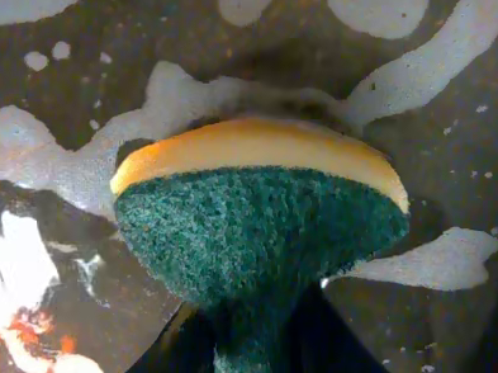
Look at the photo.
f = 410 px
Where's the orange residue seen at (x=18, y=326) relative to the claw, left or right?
That's left.
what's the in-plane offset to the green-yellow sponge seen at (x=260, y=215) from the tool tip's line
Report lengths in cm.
Slide 0.1 cm to the right and 2.8 cm up.
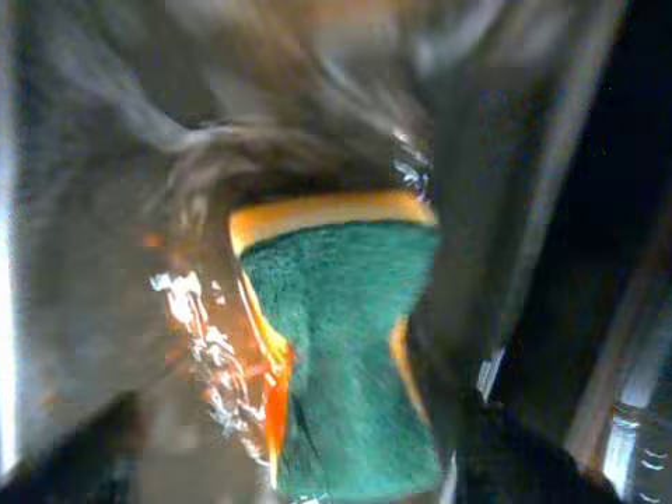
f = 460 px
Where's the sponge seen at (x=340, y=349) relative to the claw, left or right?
That's right.
